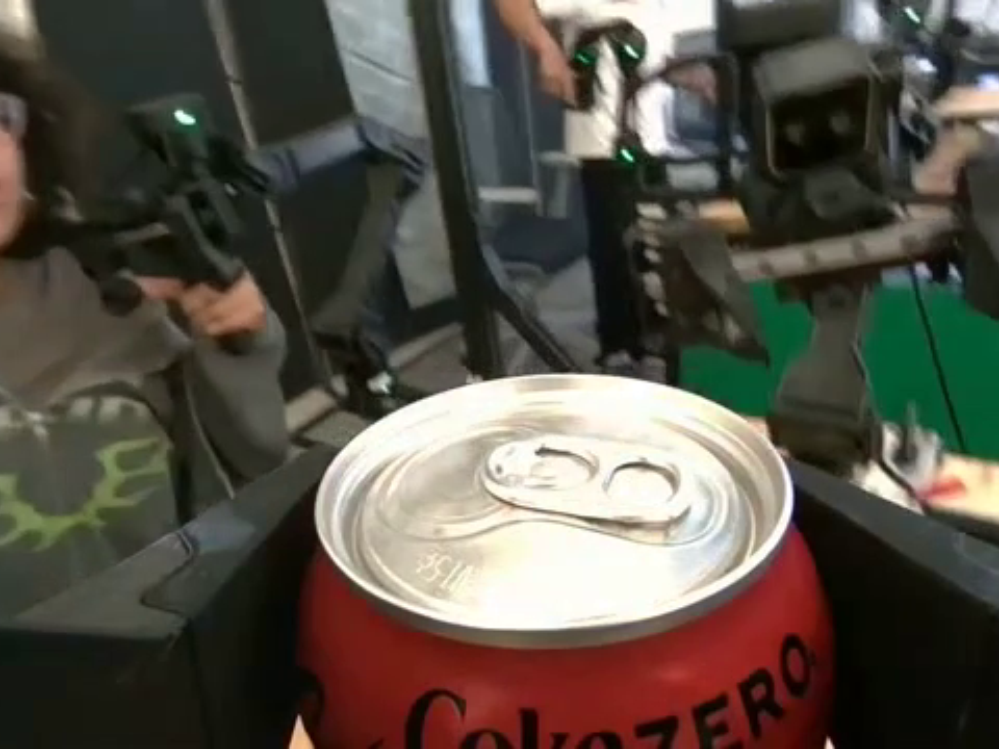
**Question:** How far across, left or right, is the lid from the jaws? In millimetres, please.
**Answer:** Left 4 mm.

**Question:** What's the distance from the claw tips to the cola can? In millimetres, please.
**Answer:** 41 mm.

